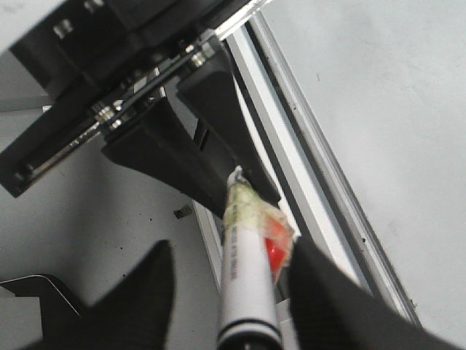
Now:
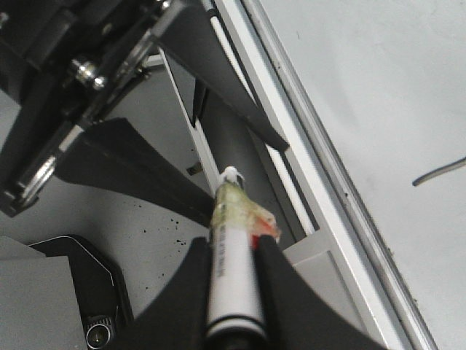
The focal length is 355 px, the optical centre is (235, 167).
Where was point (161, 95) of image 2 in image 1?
hidden
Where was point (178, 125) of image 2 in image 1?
hidden
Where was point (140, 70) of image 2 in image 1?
moved
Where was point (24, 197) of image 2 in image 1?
moved
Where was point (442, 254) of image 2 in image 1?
out of view
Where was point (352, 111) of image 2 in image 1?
[374, 152]
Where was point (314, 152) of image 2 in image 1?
[328, 195]
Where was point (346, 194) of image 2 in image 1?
[363, 239]
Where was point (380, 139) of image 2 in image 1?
[406, 182]
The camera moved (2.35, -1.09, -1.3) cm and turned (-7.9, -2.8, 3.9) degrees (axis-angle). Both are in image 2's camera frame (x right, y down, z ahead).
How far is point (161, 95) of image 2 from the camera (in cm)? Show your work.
In image 1: hidden, so can't triangulate
Depth by eye ≈ 129.1 cm
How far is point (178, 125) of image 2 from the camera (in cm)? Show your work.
In image 1: hidden, so can't triangulate
Depth by eye ≈ 125.8 cm
